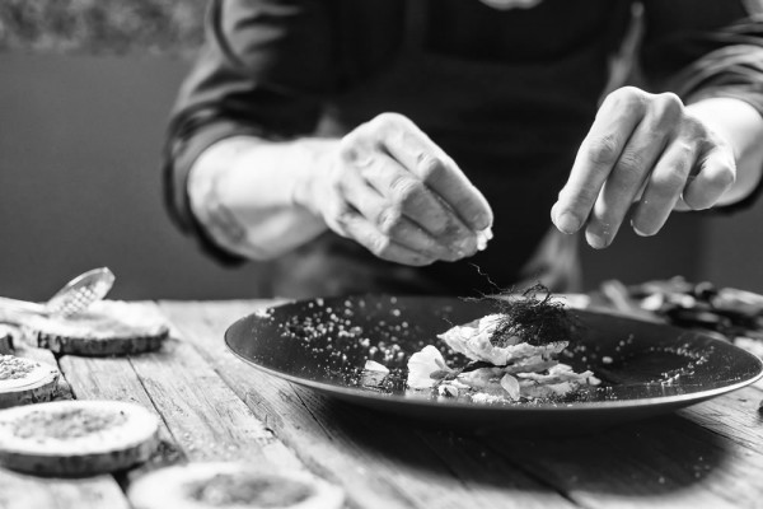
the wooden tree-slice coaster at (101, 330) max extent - 3.4 in
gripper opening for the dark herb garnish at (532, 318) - 1.7 in
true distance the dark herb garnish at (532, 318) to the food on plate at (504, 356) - 1.4 in
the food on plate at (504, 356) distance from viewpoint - 29.4 in
